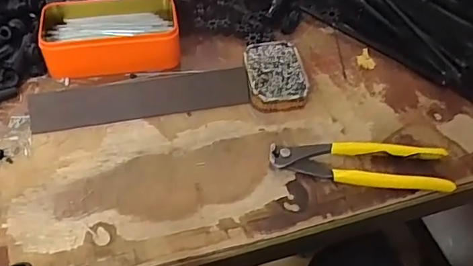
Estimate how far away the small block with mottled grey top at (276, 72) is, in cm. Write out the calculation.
Opposite edges: (276, 41), (276, 111)
Physical size ≈ 7.5 cm
Size in pixels = 111 - 41 = 70 px
Focal length ≈ 480 px
Depth = focal length × physical size / size in pixels = 480 × 7.5 / 70 = 51.4 cm
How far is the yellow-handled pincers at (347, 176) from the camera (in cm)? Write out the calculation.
Opposite edges: (273, 166), (451, 181)
Physical size ≈ 16.9 cm
Size in pixels = √((451 - 273)² + (181 - 166)²) = 179 px
Depth = focal length × physical size / size in pixels = 480 × 16.9 / 179 = 45.3 cm
